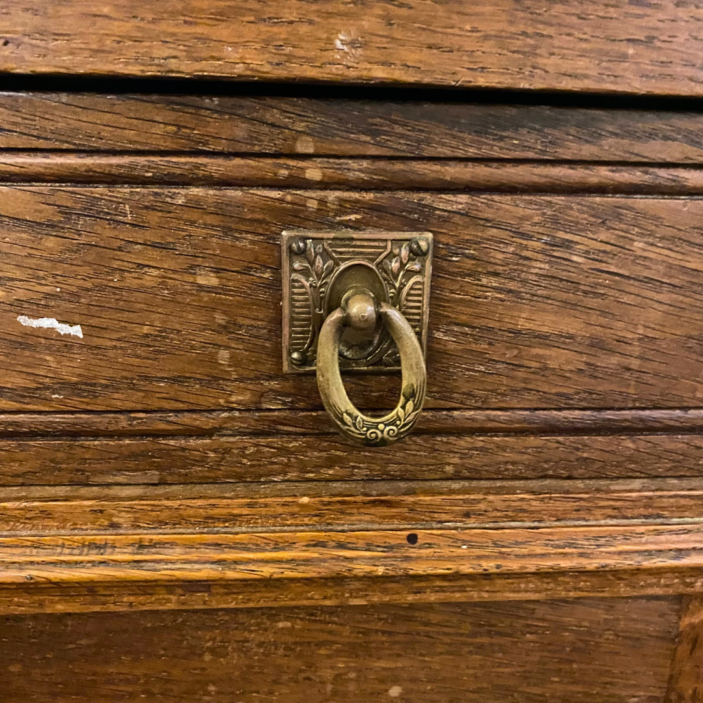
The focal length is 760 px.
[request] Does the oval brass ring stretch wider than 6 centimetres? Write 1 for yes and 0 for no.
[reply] 0
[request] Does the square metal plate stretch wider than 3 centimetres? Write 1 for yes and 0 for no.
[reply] 1
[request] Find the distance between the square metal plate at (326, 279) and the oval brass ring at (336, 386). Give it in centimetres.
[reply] 3.1 centimetres.
